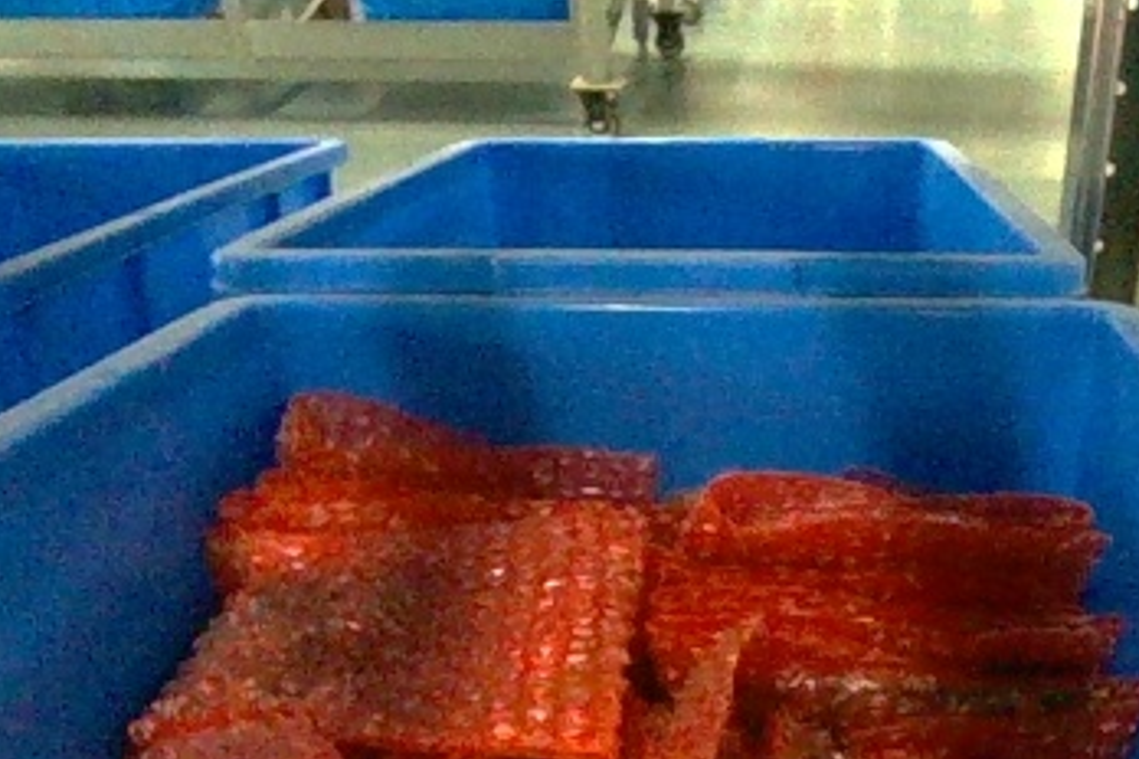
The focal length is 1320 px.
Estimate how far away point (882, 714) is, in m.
0.40
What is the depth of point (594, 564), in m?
0.41
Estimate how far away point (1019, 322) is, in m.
0.50
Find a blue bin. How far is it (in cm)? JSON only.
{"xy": [577, 220], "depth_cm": 95.9}
